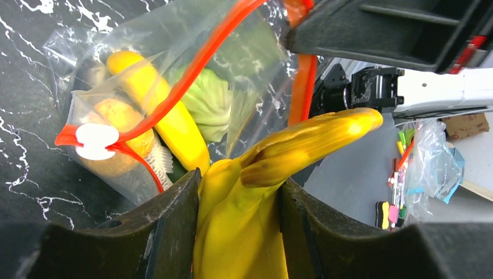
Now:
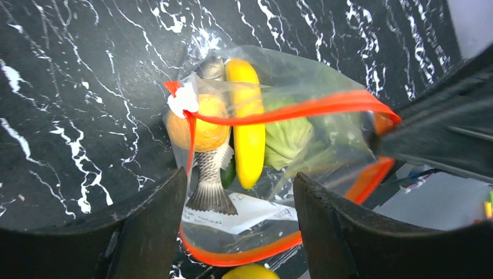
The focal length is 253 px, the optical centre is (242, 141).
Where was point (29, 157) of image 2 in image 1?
out of view
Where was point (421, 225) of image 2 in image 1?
[356, 174]
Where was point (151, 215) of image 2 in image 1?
on the gripper
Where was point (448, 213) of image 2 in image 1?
[373, 158]
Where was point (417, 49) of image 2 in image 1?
hidden
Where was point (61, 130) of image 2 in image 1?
out of view
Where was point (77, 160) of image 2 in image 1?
out of view
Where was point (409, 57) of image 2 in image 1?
hidden
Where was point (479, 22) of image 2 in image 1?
out of view
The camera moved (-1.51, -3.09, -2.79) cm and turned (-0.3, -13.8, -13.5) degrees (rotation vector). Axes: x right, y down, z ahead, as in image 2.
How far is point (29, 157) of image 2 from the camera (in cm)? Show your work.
Match in image 1: out of view, so can't triangulate
Depth by eye ≈ 28.2 cm
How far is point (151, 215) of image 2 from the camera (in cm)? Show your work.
Match in image 1: it moves with the camera, so can't triangulate
Depth by eye ≈ 9.2 cm
